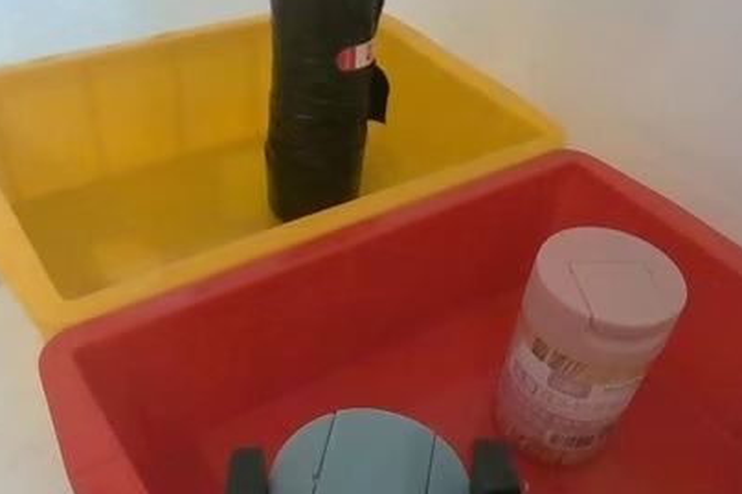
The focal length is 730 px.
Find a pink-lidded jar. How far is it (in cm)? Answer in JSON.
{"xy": [605, 298], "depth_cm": 22.5}
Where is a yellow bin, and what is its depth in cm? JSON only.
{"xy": [103, 169], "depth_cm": 38.9}
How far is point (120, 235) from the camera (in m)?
0.363
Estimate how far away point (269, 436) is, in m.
0.280
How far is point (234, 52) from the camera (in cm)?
38.8
